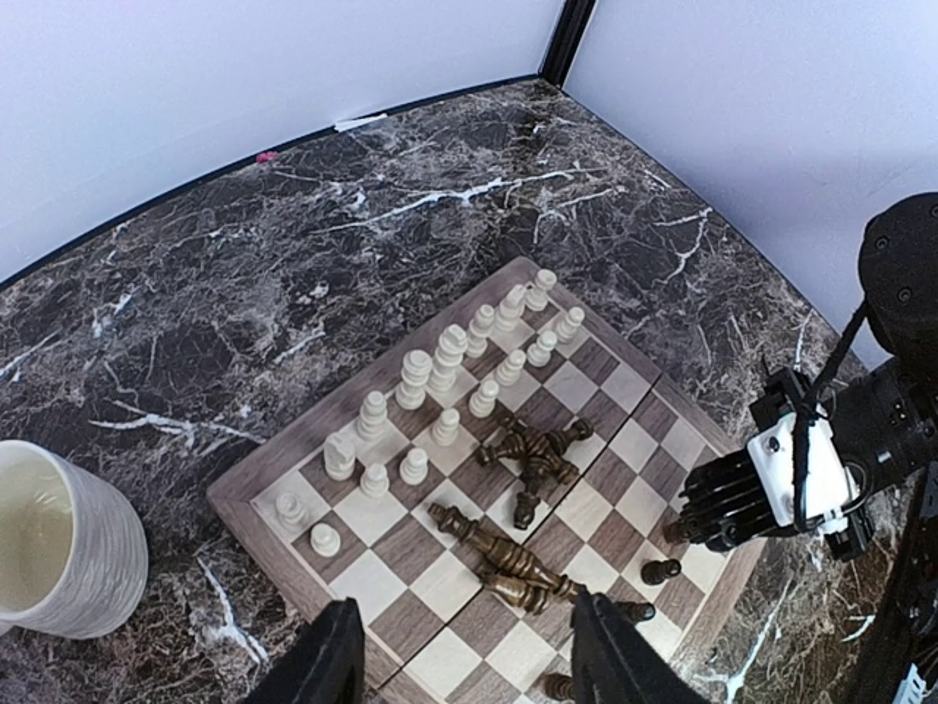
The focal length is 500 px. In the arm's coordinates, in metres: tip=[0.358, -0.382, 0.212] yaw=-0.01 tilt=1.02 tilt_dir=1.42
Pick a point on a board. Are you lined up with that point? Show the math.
Board: pixel (444, 641)
Spot straight below the gripper: (395, 637)
Error right in the picture ≈ 0.026 m
Error up in the picture ≈ -0.002 m
Picture right, in the arm's axes = (cos(yaw), sin(yaw)) = (cos(-0.01), sin(-0.01)) = (1.000, -0.010)
Picture up, in the arm's axes = (-sin(yaw), cos(yaw)) = (0.010, 1.000)
Move = error right × picture right + error up × picture up = 0.026 × (1.000, -0.010) + (-0.002) × (0.010, 1.000) = (0.026, -0.002) m
Goal = tip + move = (0.358, -0.382) + (0.026, -0.002) = (0.384, -0.384) m
Length of the move = √(0.026² + (-0.002)²) = 0.026 m
Lined up (within 0.02 m)? 0.026 ≥ 0.02, so no
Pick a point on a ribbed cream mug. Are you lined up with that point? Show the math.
Ribbed cream mug: pixel (74, 543)
Spot straight below the gripper: (395, 637)
Error right in the picture ≈ -0.153 m
Error up in the picture ≈ 0.017 m
Picture right, in the arm's axes = (cos(yaw), sin(yaw)) = (cos(-0.01), sin(-0.01)) = (1.000, -0.010)
Picture up, in the arm's axes = (-sin(yaw), cos(yaw)) = (0.010, 1.000)
Move = error right × picture right + error up × picture up = -0.153 × (1.000, -0.010) + 0.017 × (0.010, 1.000) = (-0.153, 0.019) m
Goal = tip + move = (0.358, -0.382) + (-0.153, 0.019) = (0.205, -0.363) m
Length of the move = √((-0.153)² + 0.019²) = 0.154 m
Lined up (within 0.02 m)? 0.154 ≥ 0.02, so no
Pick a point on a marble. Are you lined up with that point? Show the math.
Marble: pixel (161, 348)
Spot straight below the gripper: (395, 637)
Error right in the picture ≈ -0.176 m
Error up in the picture ≈ 0.173 m
Picture right, in the arm's axes = (cos(yaw), sin(yaw)) = (cos(-0.01), sin(-0.01)) = (1.000, -0.010)
Picture up, in the arm's axes = (-sin(yaw), cos(yaw)) = (0.010, 1.000)
Move = error right × picture right + error up × picture up = -0.176 × (1.000, -0.010) + 0.173 × (0.010, 1.000) = (-0.174, 0.175) m
Goal = tip + move = (0.358, -0.382) + (-0.174, 0.175) = (0.184, -0.207) m
Length of the move = √((-0.174)² + 0.175²) = 0.247 m
Lined up (within 0.02 m)? 0.247 ≥ 0.02, so no
